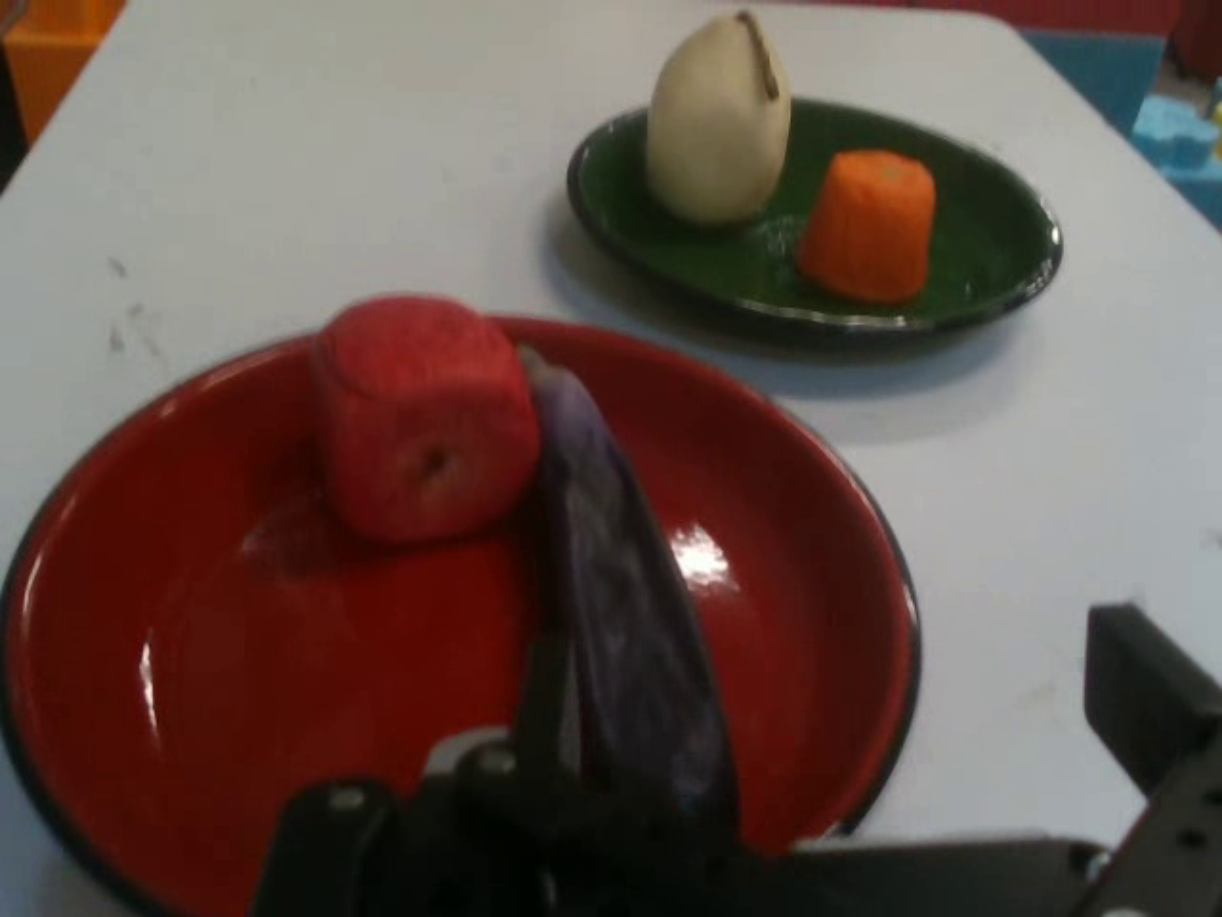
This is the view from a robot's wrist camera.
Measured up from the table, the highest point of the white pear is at 9 centimetres.
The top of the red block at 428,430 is 6 centimetres above the table.
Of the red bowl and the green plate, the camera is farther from the green plate.
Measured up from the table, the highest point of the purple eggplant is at 4 centimetres.
